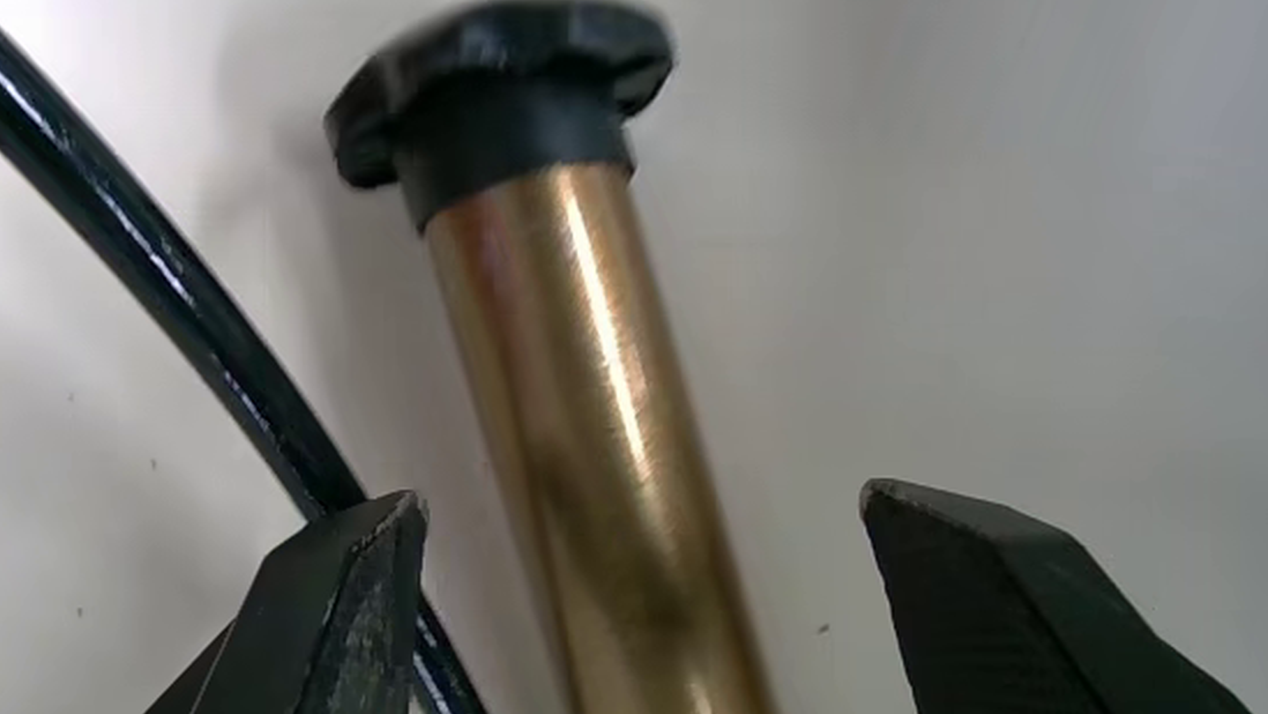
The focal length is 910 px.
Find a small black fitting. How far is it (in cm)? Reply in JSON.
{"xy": [506, 88], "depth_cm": 11.1}
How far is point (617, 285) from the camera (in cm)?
11.4
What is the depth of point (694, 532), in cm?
11.5
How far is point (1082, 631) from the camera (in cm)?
6.6
